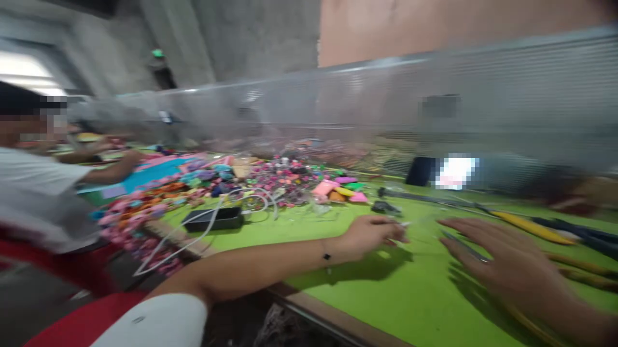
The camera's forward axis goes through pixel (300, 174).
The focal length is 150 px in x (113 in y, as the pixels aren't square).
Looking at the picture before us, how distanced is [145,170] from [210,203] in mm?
681

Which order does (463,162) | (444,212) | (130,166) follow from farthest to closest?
1. (130,166)
2. (463,162)
3. (444,212)

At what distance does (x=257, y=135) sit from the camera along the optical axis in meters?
1.482

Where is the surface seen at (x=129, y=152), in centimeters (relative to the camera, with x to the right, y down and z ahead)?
(-86.8, -14.6, 77.3)

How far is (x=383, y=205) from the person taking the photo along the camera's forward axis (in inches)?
17.58

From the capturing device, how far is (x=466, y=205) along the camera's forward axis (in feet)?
1.553

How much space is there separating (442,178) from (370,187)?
0.317 metres

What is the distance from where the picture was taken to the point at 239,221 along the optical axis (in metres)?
0.395

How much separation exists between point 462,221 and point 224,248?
0.454 m

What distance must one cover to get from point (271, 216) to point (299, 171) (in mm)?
238

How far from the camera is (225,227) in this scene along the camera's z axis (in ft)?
1.282

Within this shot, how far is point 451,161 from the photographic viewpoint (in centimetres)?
59.8

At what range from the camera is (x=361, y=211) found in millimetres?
445

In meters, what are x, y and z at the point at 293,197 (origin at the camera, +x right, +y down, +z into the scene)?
(-0.024, 0.106, 0.508)

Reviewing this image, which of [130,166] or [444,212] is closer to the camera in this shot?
[444,212]

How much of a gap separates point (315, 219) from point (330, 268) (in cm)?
17.0

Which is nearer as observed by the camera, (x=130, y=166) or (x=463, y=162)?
(x=463, y=162)

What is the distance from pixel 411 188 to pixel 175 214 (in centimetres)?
82.0

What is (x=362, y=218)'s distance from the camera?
1.014ft

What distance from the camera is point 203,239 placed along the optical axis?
1.195 feet

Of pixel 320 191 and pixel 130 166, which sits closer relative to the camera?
pixel 320 191

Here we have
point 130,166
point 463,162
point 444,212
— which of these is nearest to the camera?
point 444,212

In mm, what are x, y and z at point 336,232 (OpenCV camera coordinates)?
(87, 189, 369)
